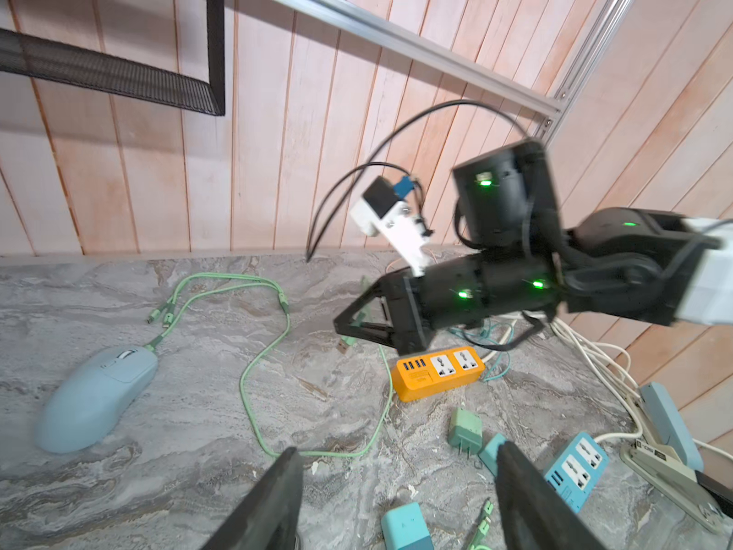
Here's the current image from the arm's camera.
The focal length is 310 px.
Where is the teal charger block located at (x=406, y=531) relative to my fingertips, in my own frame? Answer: 6 mm to the right, 259 mm down, 106 mm forward.
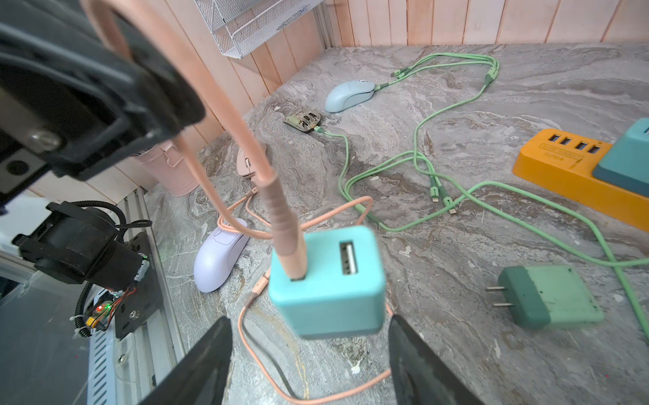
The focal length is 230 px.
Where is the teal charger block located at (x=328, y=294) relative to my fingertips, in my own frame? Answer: 5 mm to the right, 26 mm up, 7 mm back.
